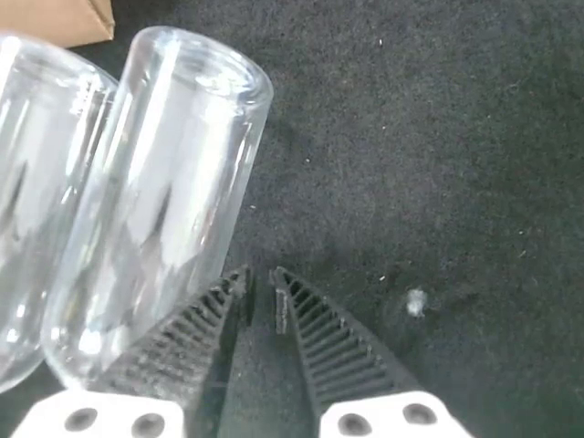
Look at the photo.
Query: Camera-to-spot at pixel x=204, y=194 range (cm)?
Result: 13.9 centimetres
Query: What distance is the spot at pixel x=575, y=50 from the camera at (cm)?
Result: 14.2 centimetres
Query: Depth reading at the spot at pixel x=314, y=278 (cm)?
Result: 13.8 centimetres
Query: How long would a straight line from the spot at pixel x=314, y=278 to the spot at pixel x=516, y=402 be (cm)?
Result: 7.6 centimetres
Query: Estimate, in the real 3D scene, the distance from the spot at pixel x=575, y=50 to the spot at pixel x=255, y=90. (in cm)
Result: 11.1 centimetres
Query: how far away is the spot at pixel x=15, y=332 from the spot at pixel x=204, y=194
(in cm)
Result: 7.7 centimetres
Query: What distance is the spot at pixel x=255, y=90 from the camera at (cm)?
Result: 14.3 centimetres
